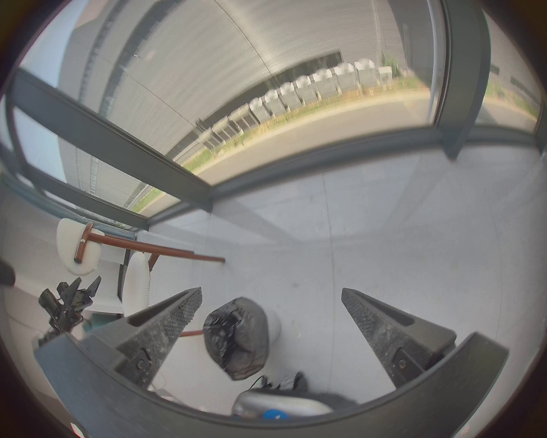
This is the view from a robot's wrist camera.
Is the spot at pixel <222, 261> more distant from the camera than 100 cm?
No
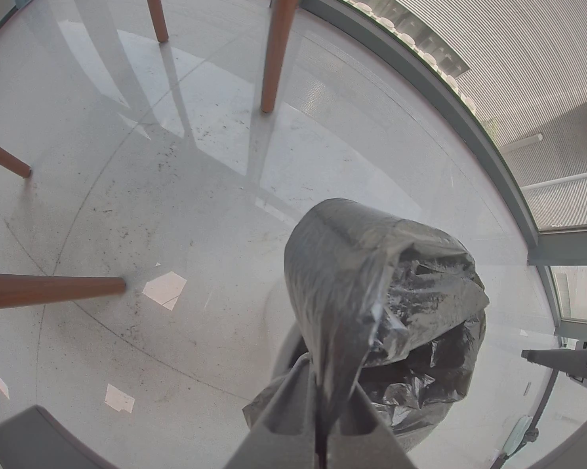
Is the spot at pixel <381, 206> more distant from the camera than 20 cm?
Yes
